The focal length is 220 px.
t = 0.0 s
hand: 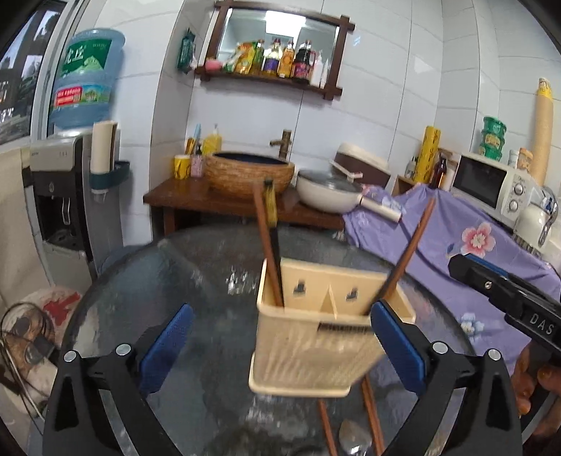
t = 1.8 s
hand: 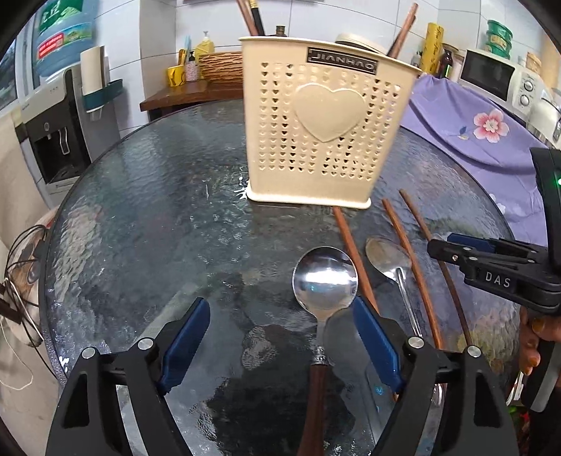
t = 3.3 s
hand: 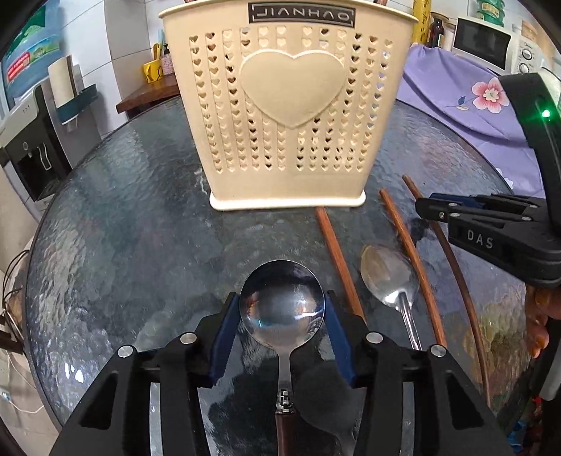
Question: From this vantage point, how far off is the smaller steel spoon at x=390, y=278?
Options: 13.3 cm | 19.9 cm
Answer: 13.3 cm

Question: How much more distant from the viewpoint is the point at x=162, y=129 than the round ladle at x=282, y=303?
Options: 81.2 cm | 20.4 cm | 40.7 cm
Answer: 20.4 cm

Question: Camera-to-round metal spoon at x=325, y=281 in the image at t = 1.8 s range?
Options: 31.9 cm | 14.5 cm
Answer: 14.5 cm

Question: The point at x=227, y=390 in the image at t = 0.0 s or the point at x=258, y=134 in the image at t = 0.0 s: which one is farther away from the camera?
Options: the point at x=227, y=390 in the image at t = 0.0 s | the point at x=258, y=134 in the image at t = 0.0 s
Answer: the point at x=258, y=134 in the image at t = 0.0 s

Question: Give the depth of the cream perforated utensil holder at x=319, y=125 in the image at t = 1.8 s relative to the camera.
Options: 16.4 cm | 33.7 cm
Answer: 16.4 cm

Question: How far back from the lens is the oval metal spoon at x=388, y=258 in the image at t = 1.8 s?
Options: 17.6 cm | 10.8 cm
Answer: 17.6 cm

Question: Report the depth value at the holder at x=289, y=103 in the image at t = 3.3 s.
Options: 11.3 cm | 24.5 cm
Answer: 11.3 cm

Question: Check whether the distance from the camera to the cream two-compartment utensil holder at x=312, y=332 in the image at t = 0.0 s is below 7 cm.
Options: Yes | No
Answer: No

